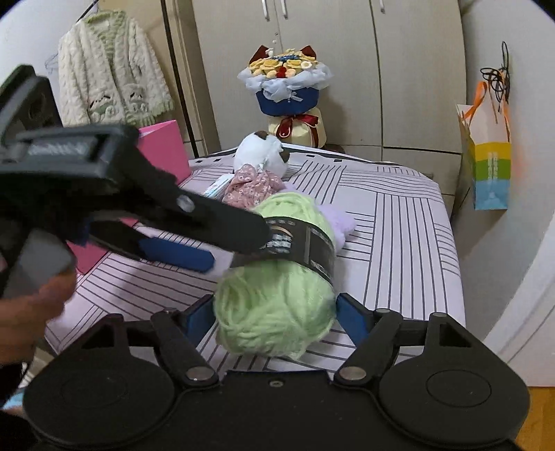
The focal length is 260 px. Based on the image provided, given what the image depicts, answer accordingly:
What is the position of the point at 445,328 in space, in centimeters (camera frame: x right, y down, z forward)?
(5.9, 3.1, 7.3)

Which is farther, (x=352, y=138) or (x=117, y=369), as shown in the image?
(x=352, y=138)

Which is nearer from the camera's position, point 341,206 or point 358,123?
point 341,206

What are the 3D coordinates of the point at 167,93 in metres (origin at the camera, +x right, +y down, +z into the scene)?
(-0.520, -0.710, 1.021)

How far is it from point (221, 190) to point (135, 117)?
3.332 ft

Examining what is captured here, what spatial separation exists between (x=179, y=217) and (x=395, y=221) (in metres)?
0.250

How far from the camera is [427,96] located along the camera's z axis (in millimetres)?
719

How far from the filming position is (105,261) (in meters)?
0.281

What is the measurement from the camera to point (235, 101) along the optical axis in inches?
37.87

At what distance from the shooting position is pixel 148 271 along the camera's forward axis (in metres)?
0.255

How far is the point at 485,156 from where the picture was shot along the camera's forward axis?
414 millimetres

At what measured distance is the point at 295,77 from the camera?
62.2 cm

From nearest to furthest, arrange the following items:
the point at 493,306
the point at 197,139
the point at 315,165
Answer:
1. the point at 315,165
2. the point at 493,306
3. the point at 197,139

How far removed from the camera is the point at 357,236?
0.840ft

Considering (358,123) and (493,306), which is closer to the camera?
(493,306)

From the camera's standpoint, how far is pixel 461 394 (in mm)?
40

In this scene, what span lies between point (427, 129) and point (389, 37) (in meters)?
0.377

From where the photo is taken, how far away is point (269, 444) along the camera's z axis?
0.122ft

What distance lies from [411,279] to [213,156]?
1.718 ft

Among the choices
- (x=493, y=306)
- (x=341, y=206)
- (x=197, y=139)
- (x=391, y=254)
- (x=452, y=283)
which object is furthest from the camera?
(x=197, y=139)

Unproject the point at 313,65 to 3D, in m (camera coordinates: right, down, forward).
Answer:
(0.110, -0.510, 0.622)

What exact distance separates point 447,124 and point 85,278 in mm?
1129

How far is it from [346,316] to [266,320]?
38 millimetres
